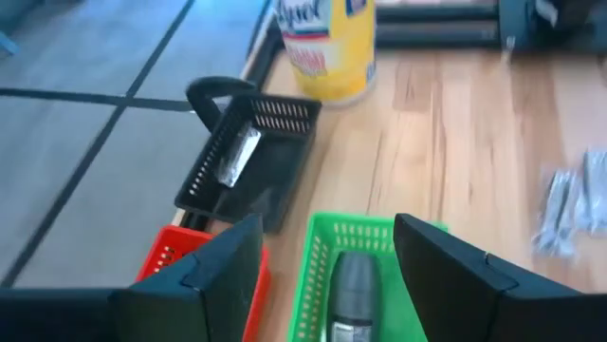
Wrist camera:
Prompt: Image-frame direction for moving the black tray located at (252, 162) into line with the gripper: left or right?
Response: right

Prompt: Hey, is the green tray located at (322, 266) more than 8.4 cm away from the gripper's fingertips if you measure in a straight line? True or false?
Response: true

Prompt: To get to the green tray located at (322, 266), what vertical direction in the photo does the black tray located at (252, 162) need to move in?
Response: down

